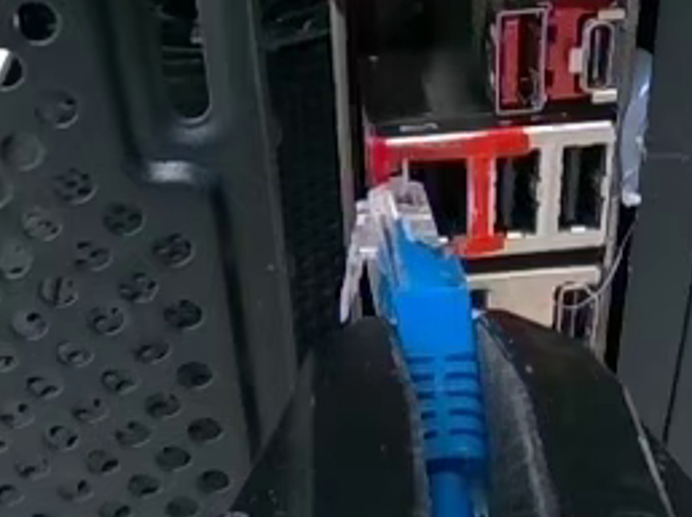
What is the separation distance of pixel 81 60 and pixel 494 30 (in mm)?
50

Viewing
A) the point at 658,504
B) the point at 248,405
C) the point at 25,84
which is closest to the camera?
the point at 658,504

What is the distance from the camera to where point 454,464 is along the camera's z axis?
8.2 cm

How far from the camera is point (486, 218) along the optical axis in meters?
0.147

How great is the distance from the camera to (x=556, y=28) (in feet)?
0.435

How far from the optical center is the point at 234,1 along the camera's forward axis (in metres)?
0.124

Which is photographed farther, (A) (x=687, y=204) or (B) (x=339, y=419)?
(A) (x=687, y=204)

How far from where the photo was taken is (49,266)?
140 mm

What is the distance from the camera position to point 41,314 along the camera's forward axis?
0.473 feet

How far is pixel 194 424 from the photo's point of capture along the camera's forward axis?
161 millimetres

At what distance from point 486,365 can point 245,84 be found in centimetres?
5.9

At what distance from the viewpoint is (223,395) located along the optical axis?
0.156 meters

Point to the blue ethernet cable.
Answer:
(438,416)

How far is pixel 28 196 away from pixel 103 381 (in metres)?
0.032

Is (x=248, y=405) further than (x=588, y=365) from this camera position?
Yes

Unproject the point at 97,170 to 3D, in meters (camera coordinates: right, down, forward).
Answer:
(-0.031, -0.011, 0.132)

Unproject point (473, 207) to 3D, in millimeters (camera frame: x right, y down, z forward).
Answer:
(17, -7, 146)

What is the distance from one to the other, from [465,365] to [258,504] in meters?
0.026

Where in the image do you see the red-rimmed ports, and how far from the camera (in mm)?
(513, 180), 144 mm
